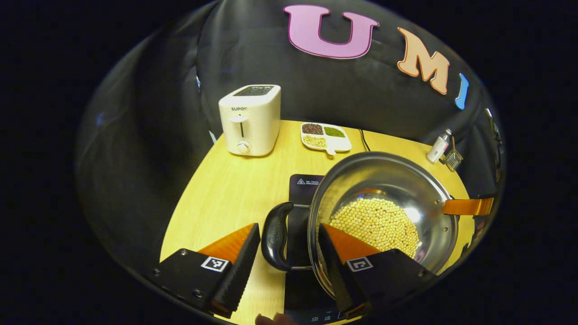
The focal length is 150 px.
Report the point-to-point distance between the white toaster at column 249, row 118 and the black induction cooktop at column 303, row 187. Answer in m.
About 0.181 m.
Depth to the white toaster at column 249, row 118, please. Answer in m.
About 0.264 m.
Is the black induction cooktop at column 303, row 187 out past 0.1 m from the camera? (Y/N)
Y.
